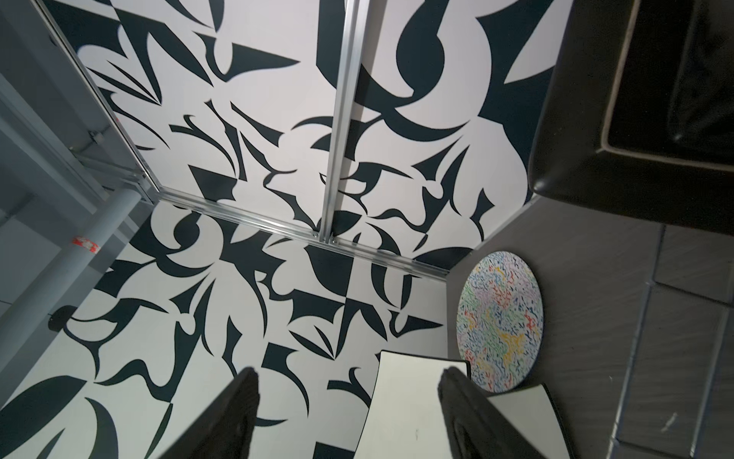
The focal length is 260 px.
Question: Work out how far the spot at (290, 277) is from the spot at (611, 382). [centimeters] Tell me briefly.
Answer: Looks like 67.4 cm.

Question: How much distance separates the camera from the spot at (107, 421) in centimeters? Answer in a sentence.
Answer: I'd estimate 53.7 cm.

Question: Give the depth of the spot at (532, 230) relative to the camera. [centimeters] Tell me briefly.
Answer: Approximately 48.2 cm.

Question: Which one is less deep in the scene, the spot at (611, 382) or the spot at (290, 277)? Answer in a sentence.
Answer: The spot at (611, 382) is in front.

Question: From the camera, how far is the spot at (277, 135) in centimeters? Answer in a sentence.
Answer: It's 55.2 cm away.

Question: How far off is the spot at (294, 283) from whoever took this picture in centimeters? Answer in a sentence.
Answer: The depth is 75.7 cm.

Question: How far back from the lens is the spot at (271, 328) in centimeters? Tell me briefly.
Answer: Maybe 68.4 cm.

